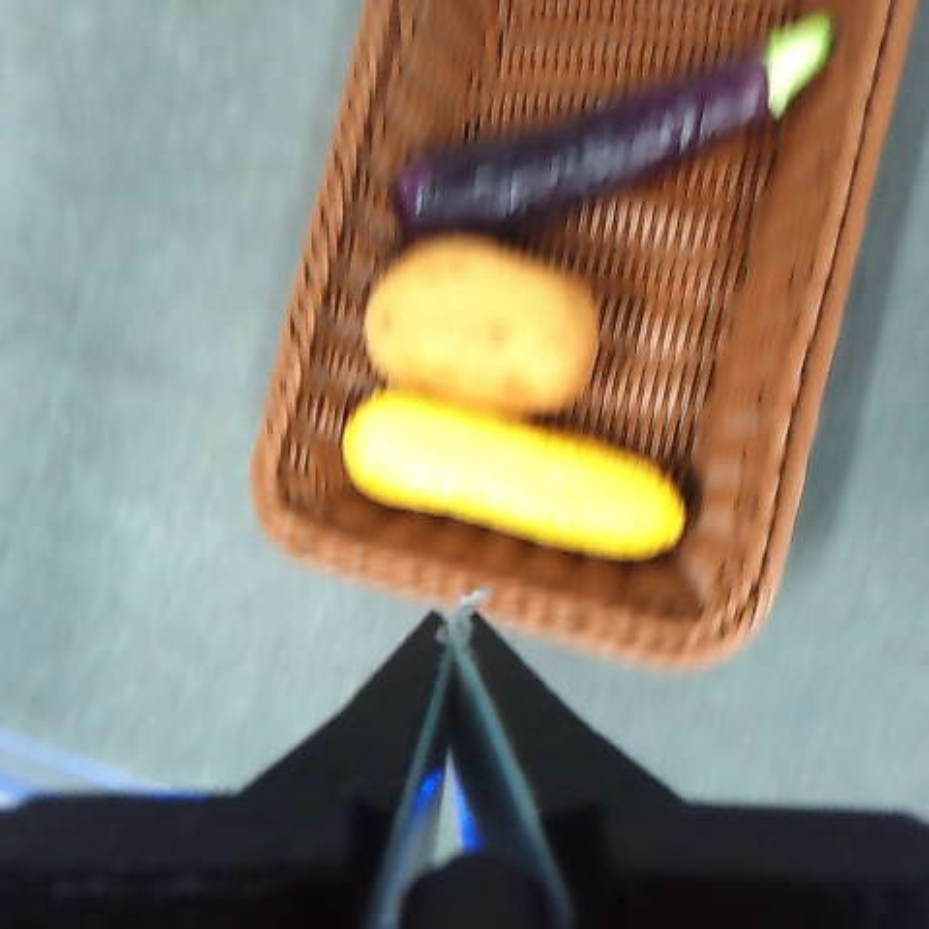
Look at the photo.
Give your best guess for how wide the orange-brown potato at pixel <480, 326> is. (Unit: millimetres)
59
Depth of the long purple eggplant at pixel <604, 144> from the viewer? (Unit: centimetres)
33.1
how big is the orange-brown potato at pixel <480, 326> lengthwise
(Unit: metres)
0.087
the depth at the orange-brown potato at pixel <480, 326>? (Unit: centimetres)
31.0
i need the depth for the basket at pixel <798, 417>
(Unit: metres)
0.289
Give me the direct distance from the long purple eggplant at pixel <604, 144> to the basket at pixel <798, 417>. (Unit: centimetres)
12.7
